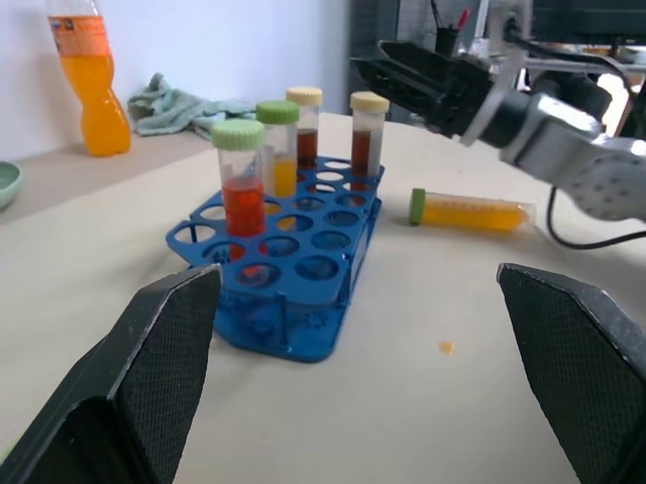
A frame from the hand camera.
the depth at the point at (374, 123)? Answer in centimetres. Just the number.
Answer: 35.4
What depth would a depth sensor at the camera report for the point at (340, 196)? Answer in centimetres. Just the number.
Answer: 34.2
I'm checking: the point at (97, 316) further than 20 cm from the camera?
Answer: Yes
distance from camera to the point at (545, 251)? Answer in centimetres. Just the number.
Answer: 35.6
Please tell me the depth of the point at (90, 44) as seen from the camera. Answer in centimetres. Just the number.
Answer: 49.7
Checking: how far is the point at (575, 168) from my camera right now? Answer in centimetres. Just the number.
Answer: 30.3
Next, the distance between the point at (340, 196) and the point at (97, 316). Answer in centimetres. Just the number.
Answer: 20.6
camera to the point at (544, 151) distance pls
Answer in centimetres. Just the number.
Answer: 30.8
